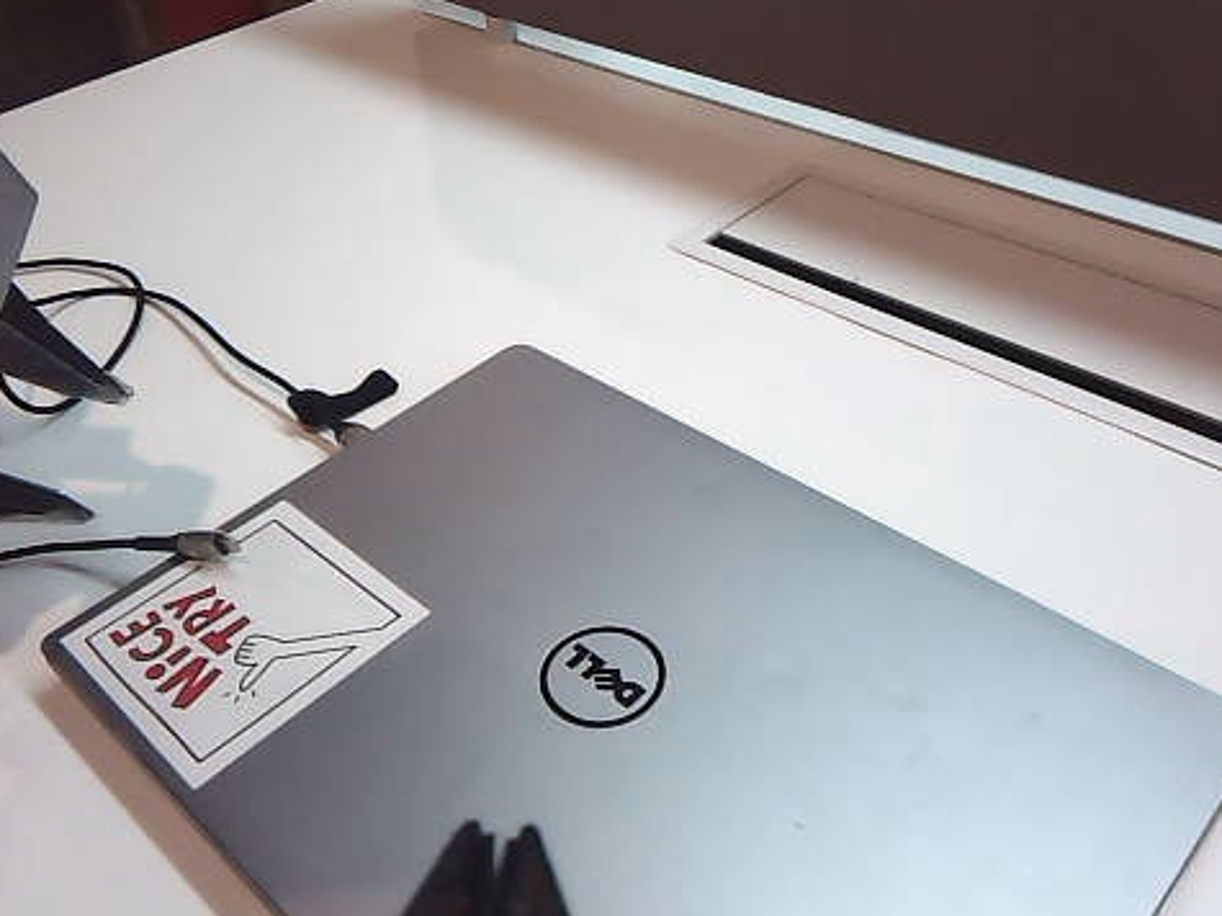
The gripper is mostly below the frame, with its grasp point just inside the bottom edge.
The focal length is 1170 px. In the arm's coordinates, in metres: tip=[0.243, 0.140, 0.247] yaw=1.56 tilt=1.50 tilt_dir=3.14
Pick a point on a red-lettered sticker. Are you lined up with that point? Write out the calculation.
Red-lettered sticker: pixel (243, 631)
Going straight down, the gripper lands: below the picture
Gap right in the picture ~ -0.128 m
Gap up in the picture ~ 0.222 m
Picture right, in the arm's axes = (cos(yaw), sin(yaw)) = (cos(1.56), sin(1.56)) = (0.011, 1.000)
Picture up, in the arm's axes = (-sin(yaw), cos(yaw)) = (-1.000, 0.011)
Move = gap right * picture right + gap up * picture up = -0.128 * (0.011, 1.000) + 0.222 * (-1.000, 0.011) = (-0.223, -0.126) m
Goal = tip + move = (0.243, 0.140) + (-0.223, -0.126) = (0.020, 0.014) m
Distance to move = sqrt((-0.223)**2 + (-0.126)**2) = 0.256 m
Lined up (within 0.02 m)? 0.256 >= 0.02, so no
